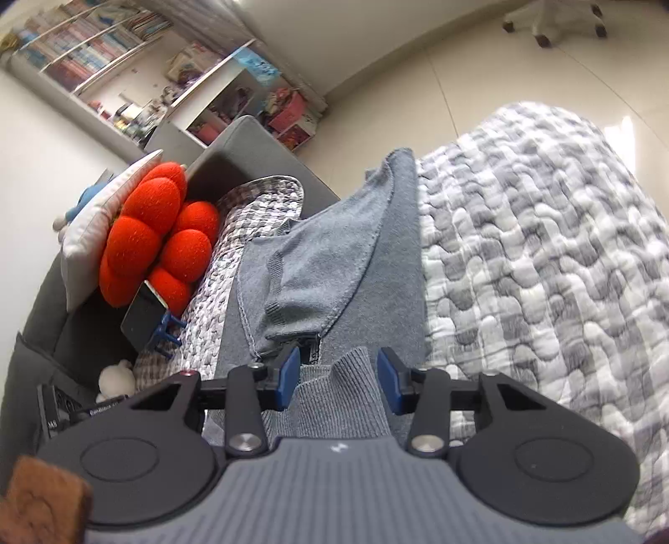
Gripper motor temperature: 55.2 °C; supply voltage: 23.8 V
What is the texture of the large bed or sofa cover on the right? It has a puffy, quilted texture with wavy stitching.
How much distance lies between the sweater located at (335, 260) and the red flower cushion located at (155, 243), point to point in cm? Just the number. 48.1
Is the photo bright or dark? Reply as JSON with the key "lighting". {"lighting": "bright"}
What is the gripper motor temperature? 55.2 °C
Is pixel (356, 101) or the red flower cushion located at (155, 243) the nearer one? red flower cushion located at (155, 243)
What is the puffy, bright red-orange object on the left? It is a cushion with rounded, petal-like lobes.
